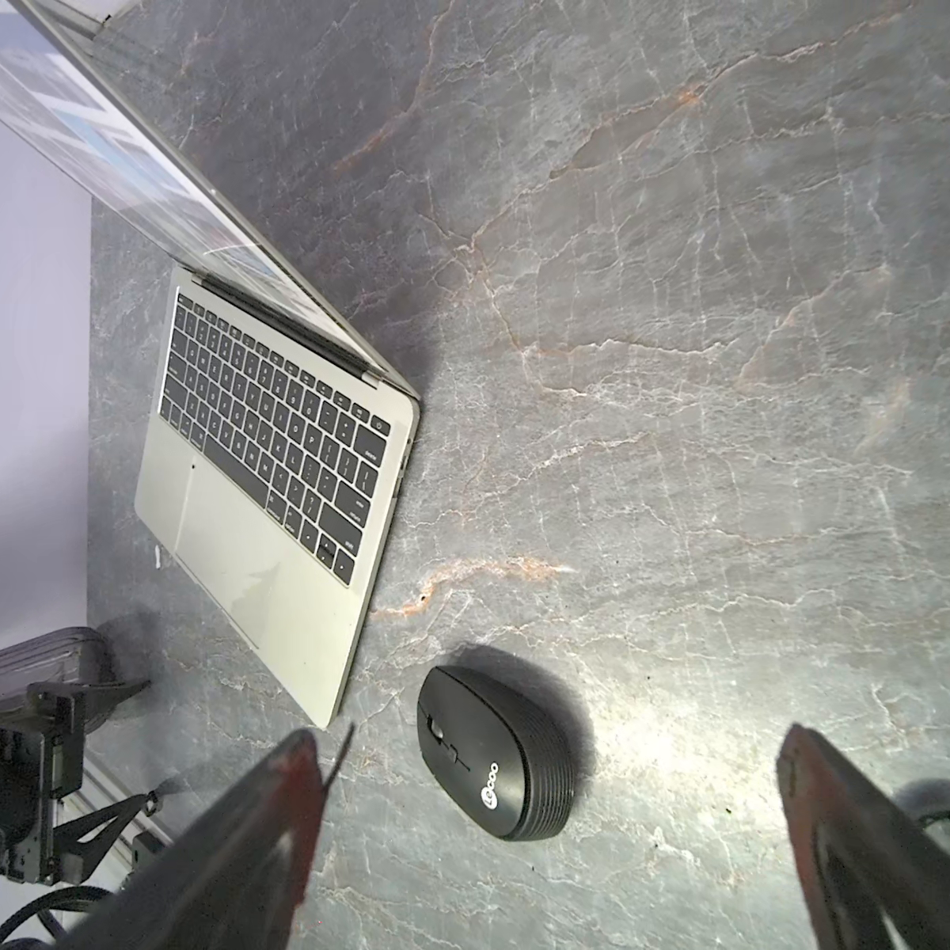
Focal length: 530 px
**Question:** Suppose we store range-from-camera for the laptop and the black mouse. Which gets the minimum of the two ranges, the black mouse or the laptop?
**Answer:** the black mouse

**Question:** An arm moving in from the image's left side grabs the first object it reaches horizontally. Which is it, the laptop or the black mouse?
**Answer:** the laptop

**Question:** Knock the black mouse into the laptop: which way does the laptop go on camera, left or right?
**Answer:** left

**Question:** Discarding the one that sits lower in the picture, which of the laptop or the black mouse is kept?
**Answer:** the laptop

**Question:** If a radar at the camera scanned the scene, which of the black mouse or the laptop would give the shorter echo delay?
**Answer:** the black mouse

